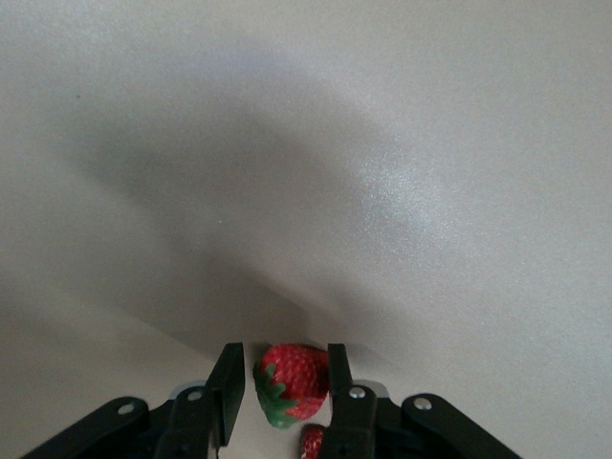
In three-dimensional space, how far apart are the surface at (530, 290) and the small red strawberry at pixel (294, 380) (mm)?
110 millimetres
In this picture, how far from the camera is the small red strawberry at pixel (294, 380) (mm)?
144 millimetres
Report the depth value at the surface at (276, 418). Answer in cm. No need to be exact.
15 centimetres
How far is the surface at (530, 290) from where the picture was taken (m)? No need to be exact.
0.16 metres
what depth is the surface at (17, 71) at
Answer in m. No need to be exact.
0.14 metres
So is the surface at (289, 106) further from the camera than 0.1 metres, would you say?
yes
